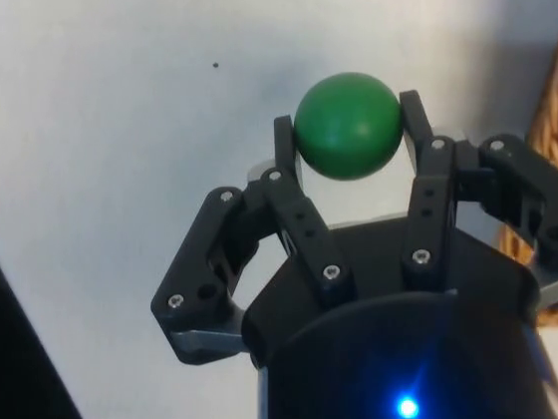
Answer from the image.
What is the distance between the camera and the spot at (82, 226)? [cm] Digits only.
39

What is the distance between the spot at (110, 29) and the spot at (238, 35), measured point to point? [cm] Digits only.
6

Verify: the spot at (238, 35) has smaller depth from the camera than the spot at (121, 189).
yes

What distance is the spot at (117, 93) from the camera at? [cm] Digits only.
33

